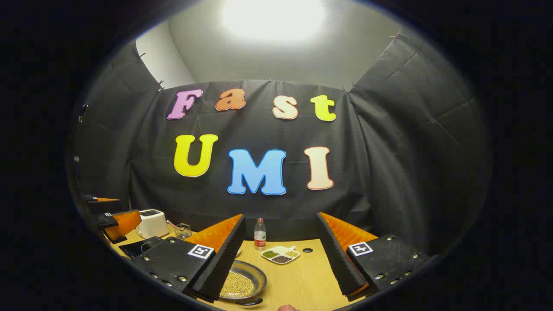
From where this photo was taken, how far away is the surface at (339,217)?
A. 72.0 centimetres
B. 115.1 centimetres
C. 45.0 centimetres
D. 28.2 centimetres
A. 72.0 centimetres
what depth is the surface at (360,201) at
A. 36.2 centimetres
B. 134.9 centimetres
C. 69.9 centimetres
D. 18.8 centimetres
C. 69.9 centimetres
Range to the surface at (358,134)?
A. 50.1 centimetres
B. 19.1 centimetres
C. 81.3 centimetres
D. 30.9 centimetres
C. 81.3 centimetres
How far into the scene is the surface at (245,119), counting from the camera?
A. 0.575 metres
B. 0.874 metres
B. 0.874 metres
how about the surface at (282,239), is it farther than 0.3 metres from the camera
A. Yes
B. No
A. Yes
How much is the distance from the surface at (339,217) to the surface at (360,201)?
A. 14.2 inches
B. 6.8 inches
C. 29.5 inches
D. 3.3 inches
B. 6.8 inches
